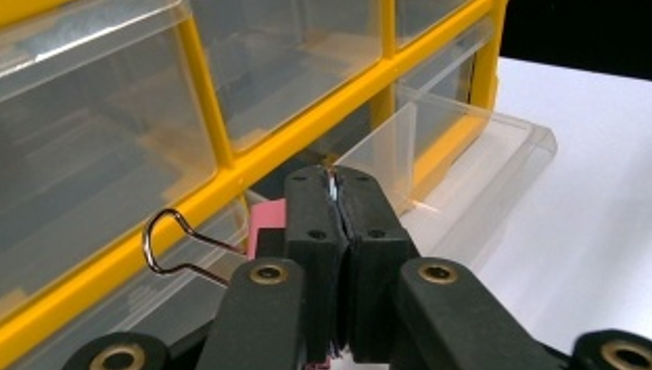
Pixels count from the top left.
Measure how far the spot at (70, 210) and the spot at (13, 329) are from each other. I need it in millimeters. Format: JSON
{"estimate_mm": 43}

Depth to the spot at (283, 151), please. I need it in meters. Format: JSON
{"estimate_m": 0.214}

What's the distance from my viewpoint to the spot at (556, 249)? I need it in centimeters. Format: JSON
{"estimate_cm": 29.9}

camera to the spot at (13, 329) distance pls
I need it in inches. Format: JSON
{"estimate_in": 5.5}

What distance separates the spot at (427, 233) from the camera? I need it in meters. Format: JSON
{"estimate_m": 0.320}

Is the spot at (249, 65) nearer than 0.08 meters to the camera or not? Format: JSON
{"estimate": false}

